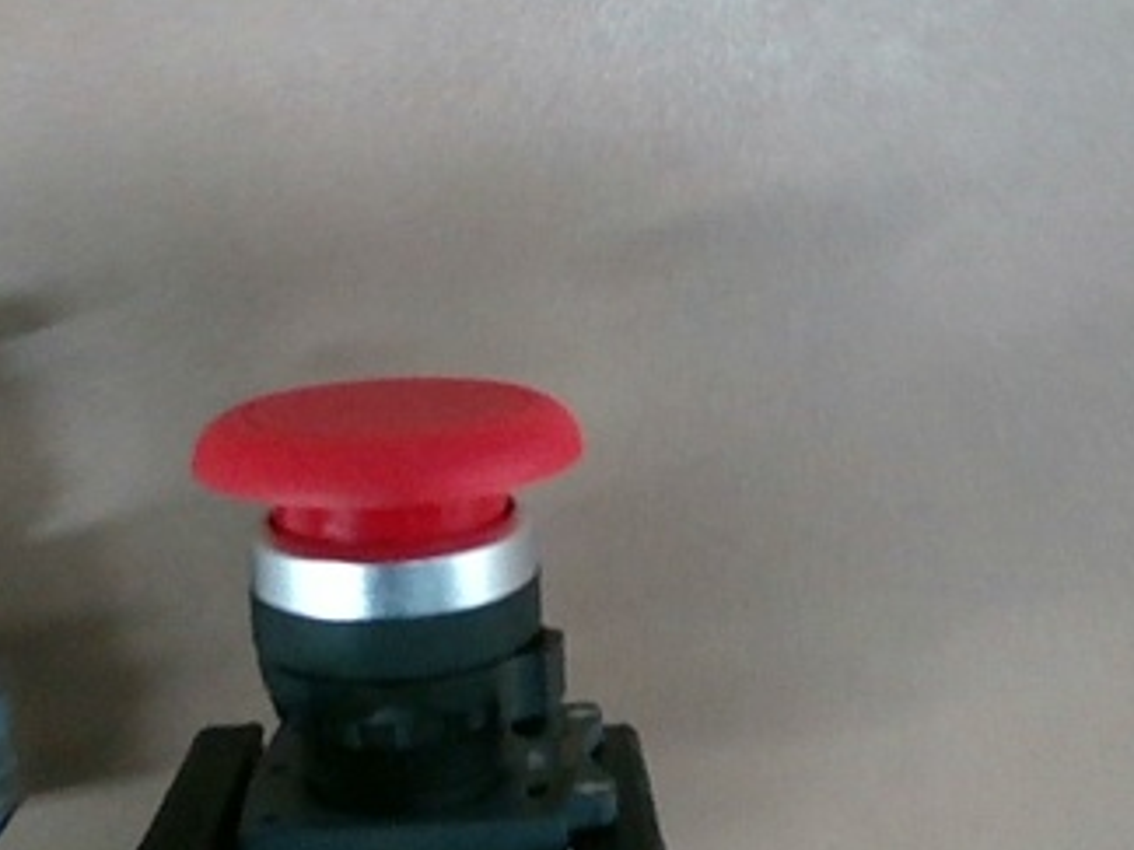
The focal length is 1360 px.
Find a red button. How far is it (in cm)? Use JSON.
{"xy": [376, 470], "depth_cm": 13.3}
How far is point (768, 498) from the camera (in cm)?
21.0
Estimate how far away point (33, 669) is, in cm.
21.7
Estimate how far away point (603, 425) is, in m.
0.21
